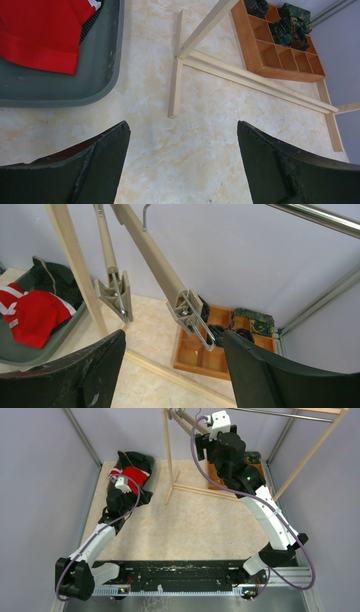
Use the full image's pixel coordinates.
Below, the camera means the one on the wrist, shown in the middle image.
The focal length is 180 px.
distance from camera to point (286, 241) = 50 cm
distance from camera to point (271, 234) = 49 cm
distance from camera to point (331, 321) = 58 cm
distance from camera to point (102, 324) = 48 cm
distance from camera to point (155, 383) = 57 cm
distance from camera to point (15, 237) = 62 cm
